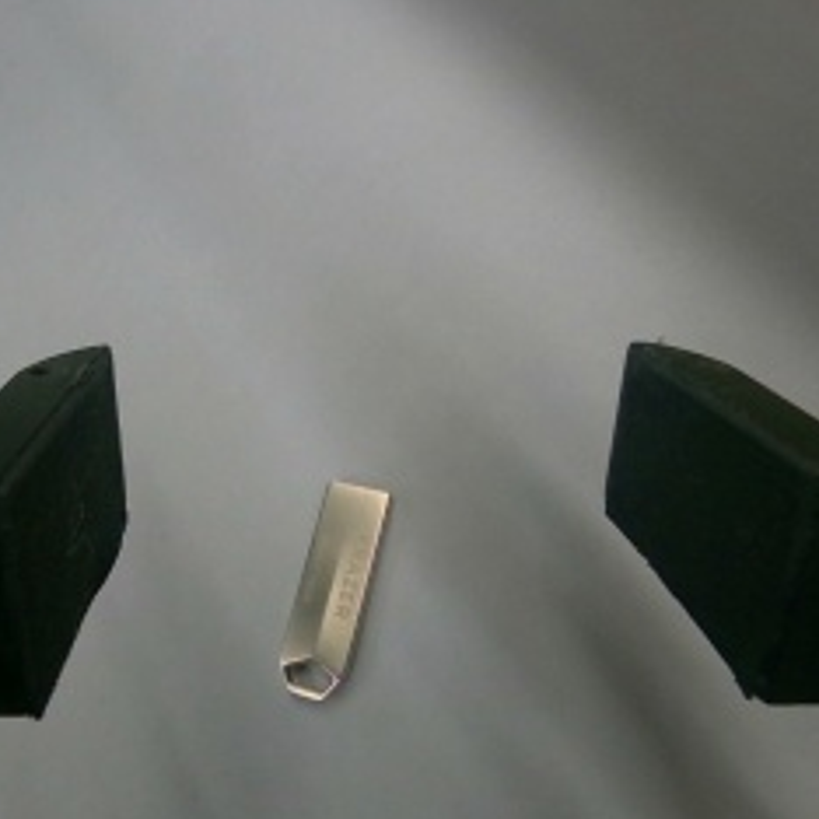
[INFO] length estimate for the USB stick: 3.8 centimeters
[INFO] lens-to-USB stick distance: 13.8 centimeters
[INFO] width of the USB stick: 1.2 centimeters
